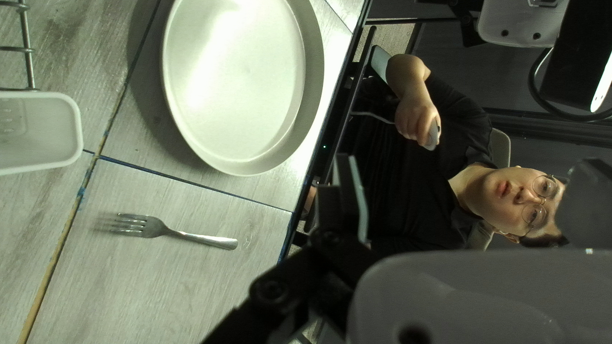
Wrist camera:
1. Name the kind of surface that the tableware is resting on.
a light grey wood-grain tabletop
2. Figure out whether the spot at (571,317) or the plate @ (235,68) is nearer the camera.
It's the spot at (571,317).
3. Are the camera and the spot at (521,23) less than 15 centimetres apart?
no
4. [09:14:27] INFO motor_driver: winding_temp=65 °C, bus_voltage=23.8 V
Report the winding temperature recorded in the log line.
65 °C
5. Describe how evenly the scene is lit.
The lighting is uneven, with the tabletop bright and the background on the right much darker.
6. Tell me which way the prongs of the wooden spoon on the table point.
It's a metal fork rather than a wooden spoon, and its prongs point to the left of the image.
7. Compared with the spot at (435,56), is the spot @ (34,134) closer to the camera?
yes
